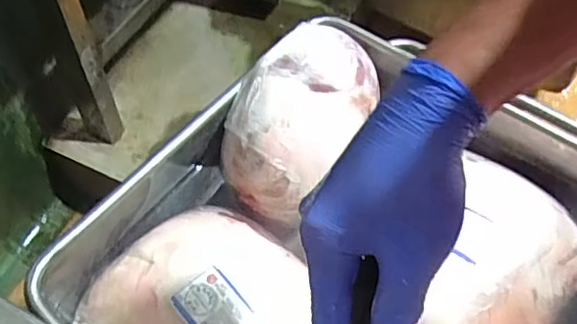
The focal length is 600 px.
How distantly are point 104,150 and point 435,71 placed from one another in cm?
121.0

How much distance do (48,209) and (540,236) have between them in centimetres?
114.9

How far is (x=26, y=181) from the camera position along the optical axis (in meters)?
1.416

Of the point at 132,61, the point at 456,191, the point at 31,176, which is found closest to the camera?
the point at 456,191

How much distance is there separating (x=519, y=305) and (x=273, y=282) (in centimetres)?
34.8

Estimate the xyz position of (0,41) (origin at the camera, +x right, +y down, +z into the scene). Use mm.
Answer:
(-577, -241, 1203)

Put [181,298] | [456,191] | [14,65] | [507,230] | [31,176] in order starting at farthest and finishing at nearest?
[31,176]
[14,65]
[507,230]
[181,298]
[456,191]

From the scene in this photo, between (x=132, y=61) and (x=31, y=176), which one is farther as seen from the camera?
(x=132, y=61)

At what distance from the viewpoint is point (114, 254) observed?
0.874 metres

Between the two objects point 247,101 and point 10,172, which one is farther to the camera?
point 10,172

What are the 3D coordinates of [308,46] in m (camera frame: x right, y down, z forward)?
(0.030, -0.174, 0.906)

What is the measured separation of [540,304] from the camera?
0.858m

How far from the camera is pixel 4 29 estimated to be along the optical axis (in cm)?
119.8

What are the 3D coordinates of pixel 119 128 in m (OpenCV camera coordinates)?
(-0.393, -0.079, 1.394)

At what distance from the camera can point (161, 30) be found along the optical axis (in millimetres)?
1621

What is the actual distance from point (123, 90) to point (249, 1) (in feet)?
1.404

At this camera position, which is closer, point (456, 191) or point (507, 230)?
point (456, 191)

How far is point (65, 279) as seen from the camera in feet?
2.698

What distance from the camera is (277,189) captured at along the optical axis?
86.4 cm

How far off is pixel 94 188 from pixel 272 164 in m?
0.790

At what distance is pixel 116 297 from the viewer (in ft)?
2.623

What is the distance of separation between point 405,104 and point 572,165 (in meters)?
0.713

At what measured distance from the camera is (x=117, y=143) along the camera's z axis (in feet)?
4.653
